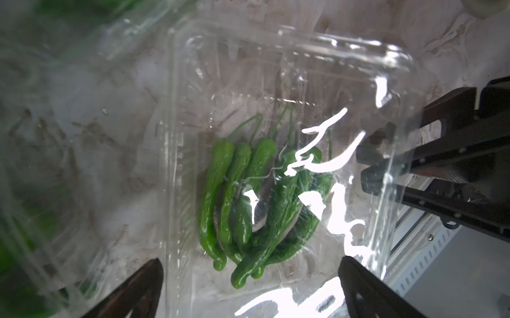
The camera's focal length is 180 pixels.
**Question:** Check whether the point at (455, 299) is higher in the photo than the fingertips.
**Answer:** No

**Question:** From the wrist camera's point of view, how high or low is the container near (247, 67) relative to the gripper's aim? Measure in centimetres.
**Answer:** Up: 8.8 cm

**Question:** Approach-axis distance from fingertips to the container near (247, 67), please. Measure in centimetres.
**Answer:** Approximately 9.8 cm

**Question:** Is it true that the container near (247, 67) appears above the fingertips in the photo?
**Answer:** Yes

